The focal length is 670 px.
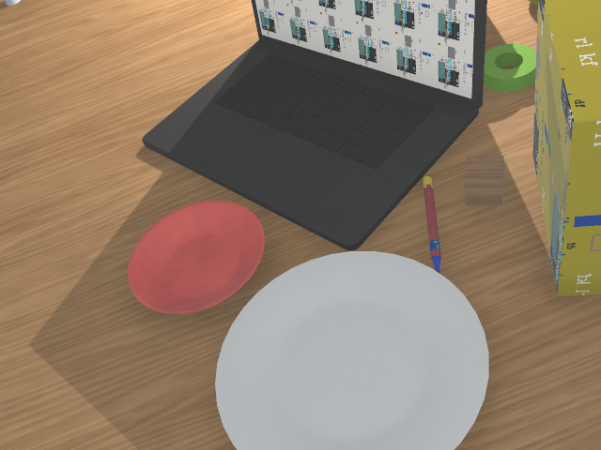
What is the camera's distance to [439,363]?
553 mm

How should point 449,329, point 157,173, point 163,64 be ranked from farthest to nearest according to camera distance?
point 163,64 > point 157,173 > point 449,329

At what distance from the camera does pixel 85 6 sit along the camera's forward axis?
1.159 m

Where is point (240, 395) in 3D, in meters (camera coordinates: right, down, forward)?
(-0.051, 0.146, 0.571)

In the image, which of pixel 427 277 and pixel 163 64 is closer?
pixel 427 277

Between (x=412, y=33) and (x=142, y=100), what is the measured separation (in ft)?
1.286

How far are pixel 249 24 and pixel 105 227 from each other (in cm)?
40.2

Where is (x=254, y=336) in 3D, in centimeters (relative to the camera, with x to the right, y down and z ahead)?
(-4.2, 10.2, 60.9)

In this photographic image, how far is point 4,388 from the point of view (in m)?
0.651

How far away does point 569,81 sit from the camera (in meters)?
0.459

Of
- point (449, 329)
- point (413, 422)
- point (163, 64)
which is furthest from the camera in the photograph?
point (163, 64)

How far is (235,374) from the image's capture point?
0.585m

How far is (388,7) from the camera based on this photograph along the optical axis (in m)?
0.744

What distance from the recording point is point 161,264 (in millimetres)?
702

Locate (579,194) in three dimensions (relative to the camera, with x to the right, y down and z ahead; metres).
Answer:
(0.201, -0.022, 0.481)

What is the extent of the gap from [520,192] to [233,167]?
0.317 meters

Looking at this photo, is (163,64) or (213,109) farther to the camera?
(163,64)

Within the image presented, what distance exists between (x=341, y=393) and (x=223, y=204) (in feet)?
0.838

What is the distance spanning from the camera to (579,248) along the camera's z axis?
0.526 meters

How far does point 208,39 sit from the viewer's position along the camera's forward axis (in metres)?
0.991

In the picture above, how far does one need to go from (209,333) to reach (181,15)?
24.22 inches

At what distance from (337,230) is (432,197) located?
0.334 ft

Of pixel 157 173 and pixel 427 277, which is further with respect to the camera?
pixel 157 173
